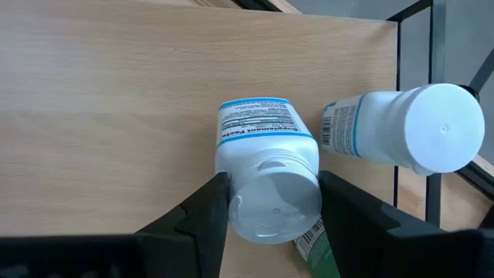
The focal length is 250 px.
- is the white bottle @ (266, 144) thinner than 5 centimeters across
- yes
- How far from the camera would you say the white bottle @ (266, 144) is? Tell me briefly.
- About 10.9 centimeters.
- distance from camera to the blue-edged label @ (258, 116)? Tell me briefly.
- 12.7 centimeters or so.
